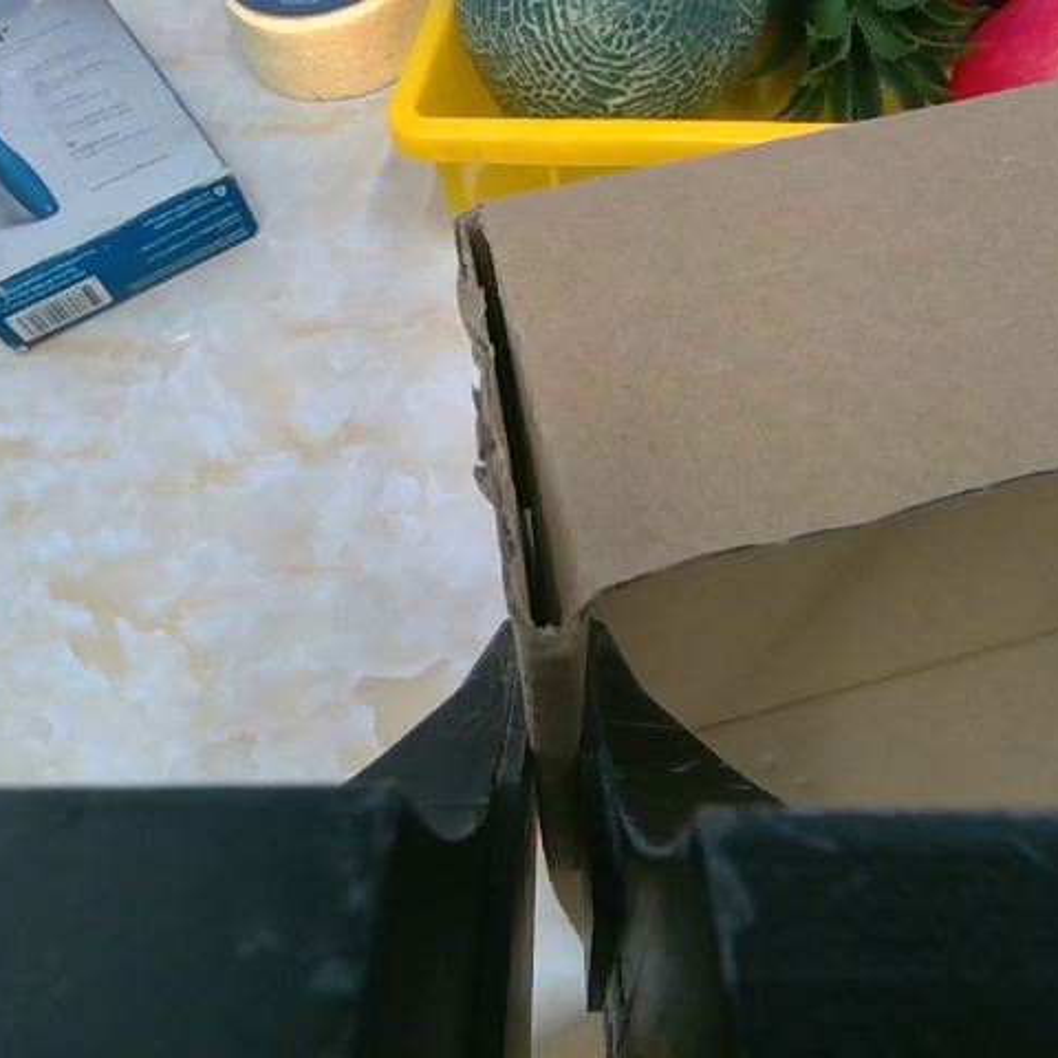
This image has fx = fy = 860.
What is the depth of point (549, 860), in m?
0.10
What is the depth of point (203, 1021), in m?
0.03
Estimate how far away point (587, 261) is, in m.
0.11
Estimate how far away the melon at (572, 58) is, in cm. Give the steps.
Physical size ≈ 10.4 cm
Edge pixels: (474, 58), (752, 58)
Size in pixels = 752 − 474 = 278 px
Distance = focal length × physical size / size in pixels = 860 × 10.4 / 278 = 32.2 cm
